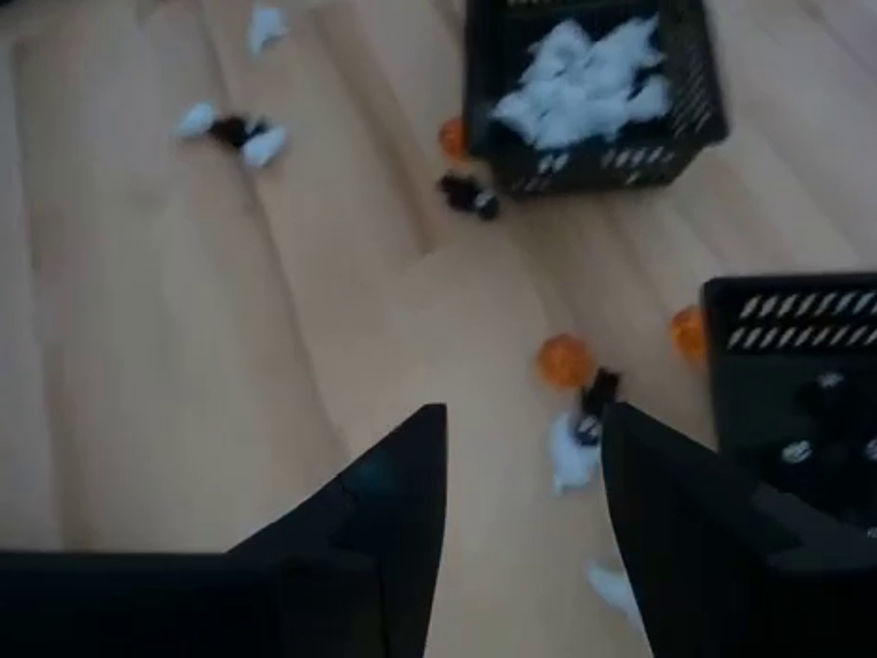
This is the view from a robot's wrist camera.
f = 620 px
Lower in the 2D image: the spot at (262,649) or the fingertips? The spot at (262,649) is lower in the 2D image.
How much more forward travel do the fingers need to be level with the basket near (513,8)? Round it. That'd be 0.30 m.
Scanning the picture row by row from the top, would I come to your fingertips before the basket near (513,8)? No.
